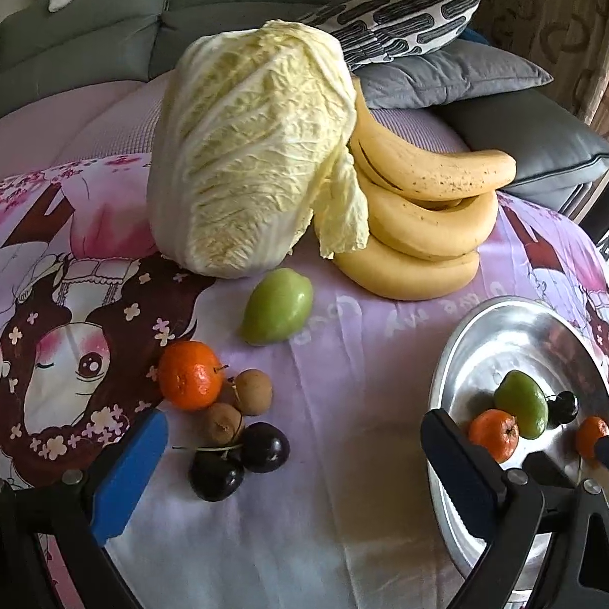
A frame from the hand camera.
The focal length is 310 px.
What's the distance from my viewpoint to the tangerine located at <190, 376>? No need to be exact.
15 cm

Estimate the green mango located at <277, 306>'s real width, not how big it looks in the image. No need to be exact.
4 cm

What's farther from the viewpoint: the napa cabbage located at <248, 158> or the green mango located at <277, 306>?
the green mango

Distance of the steel plate located at <461, 350> from the lens? No need to be exact.
19 cm

